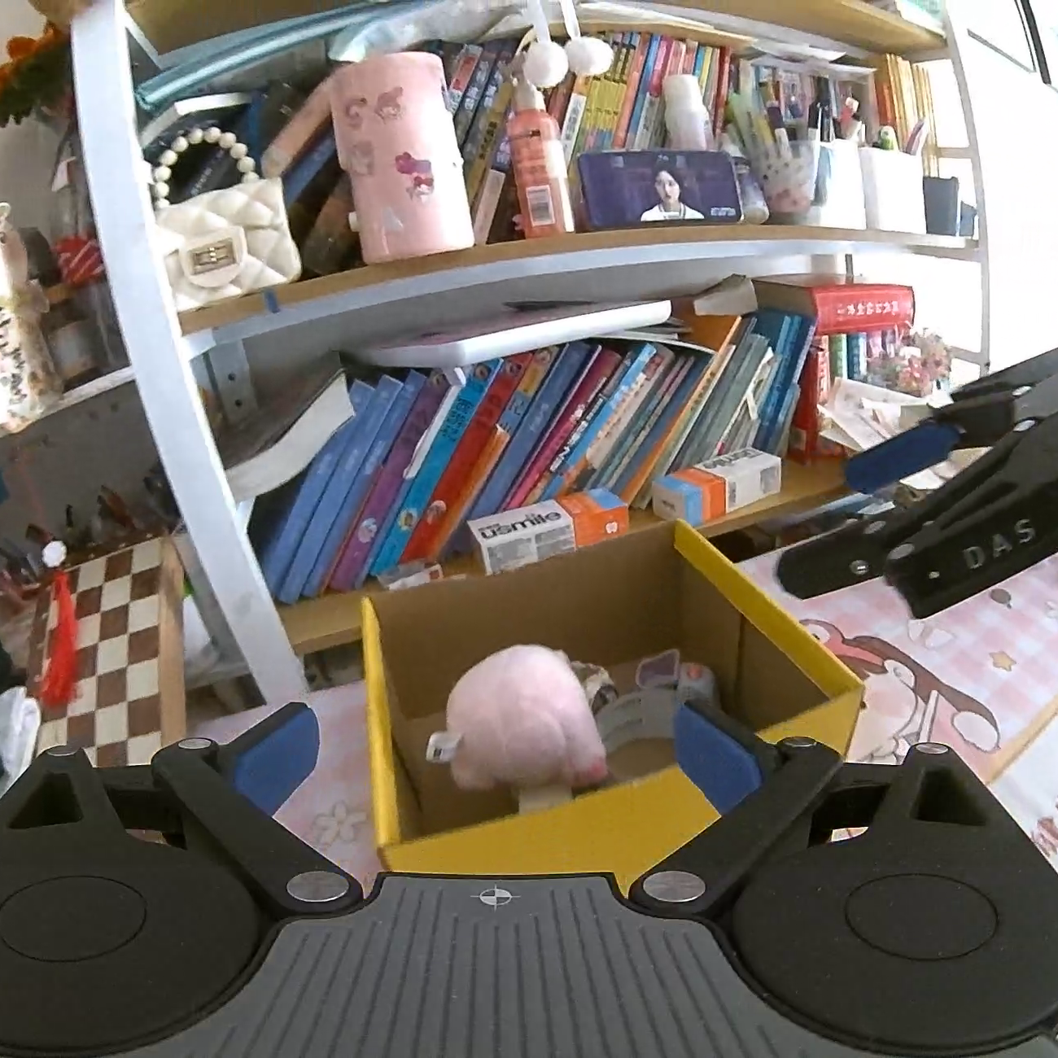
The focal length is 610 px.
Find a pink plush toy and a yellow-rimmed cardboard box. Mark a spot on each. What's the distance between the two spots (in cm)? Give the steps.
Pink plush toy: pixel (521, 725), depth ≈ 28.9 cm
Yellow-rimmed cardboard box: pixel (657, 589), depth ≈ 45.6 cm
Difference across the image ≈ 12.5 cm
Depth difference = 45.6 − 28.9 = 16.7 cm
Total distance = √(difference across the image² + depth difference²) = √(12.5² + 16.7²) = 20.9 cm
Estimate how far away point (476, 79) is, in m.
0.413
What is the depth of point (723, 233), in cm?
46.4
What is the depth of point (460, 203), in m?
0.391
